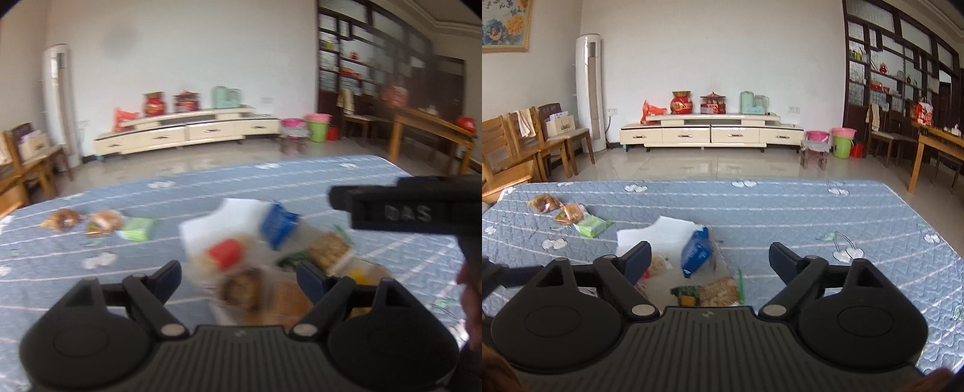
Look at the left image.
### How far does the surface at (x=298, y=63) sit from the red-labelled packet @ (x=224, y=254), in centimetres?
290.5

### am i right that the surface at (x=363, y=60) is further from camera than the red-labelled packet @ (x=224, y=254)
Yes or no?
yes

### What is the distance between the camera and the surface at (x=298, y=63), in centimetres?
232.0

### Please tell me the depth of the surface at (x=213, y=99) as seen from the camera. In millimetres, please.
2345

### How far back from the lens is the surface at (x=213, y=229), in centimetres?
34.8

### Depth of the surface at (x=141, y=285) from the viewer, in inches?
3.3

